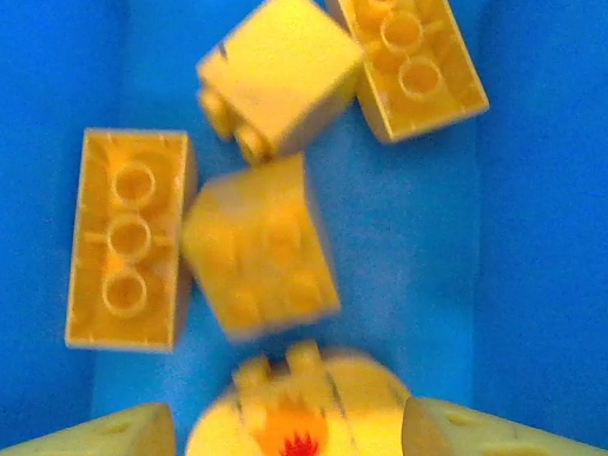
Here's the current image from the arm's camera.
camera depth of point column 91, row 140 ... 13.4 centimetres
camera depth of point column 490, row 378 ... 14.5 centimetres
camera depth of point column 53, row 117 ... 12.4 centimetres
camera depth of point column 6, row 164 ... 10.6 centimetres
